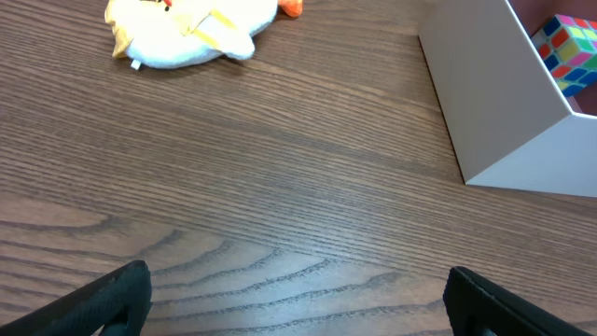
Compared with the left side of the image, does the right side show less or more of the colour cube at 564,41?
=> More.
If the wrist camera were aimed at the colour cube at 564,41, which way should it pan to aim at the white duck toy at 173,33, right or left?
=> Left.
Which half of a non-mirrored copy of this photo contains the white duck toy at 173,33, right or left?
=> Left.
